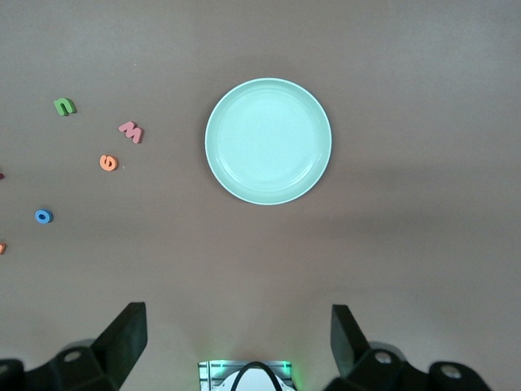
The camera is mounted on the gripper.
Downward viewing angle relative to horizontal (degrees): 72°
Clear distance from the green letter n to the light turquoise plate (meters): 0.209 metres
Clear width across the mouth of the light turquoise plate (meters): 0.188 metres
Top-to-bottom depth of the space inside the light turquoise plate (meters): 0.019 metres
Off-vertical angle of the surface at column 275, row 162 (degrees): 89°
